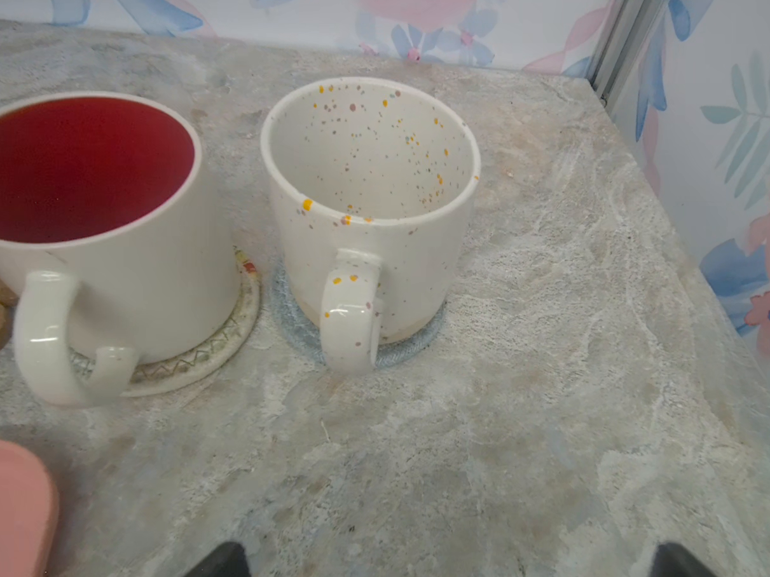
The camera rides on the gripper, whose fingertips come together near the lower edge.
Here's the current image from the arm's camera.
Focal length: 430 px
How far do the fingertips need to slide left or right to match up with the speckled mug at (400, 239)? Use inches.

left: 0.6 in

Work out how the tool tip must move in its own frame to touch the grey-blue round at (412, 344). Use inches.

left: 0.7 in, then down: 1.2 in, then forward: 5.8 in

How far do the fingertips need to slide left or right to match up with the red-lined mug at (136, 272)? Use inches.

left: 4.5 in

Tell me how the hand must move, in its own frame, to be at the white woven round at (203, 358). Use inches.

left: 4.7 in, then down: 0.9 in, then forward: 4.8 in

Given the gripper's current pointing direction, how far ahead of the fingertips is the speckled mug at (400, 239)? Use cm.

~9.3 cm

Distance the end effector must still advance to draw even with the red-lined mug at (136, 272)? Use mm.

~91 mm

